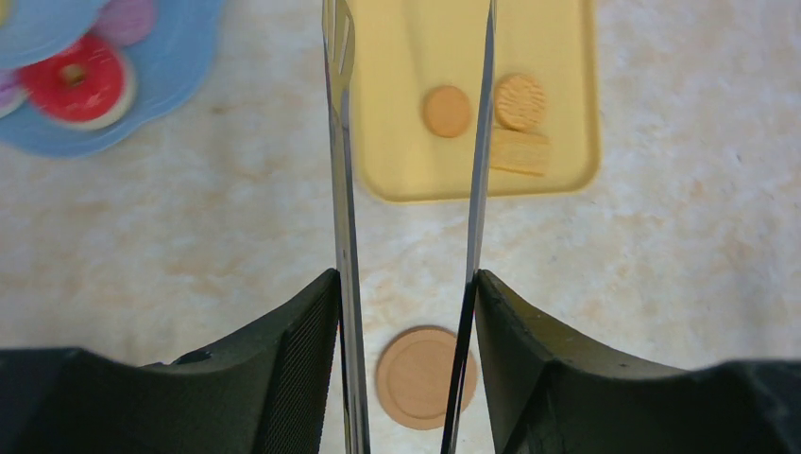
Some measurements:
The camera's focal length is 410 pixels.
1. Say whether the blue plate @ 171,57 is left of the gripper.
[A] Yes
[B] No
A
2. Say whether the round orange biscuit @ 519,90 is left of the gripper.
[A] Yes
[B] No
B
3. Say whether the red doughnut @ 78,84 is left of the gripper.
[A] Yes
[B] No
A
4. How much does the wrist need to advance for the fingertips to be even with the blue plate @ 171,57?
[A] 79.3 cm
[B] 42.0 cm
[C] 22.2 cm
C
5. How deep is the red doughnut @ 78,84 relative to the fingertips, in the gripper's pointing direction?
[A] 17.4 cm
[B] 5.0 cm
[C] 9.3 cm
A
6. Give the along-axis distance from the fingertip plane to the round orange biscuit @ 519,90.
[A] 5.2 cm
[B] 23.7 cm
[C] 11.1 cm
B
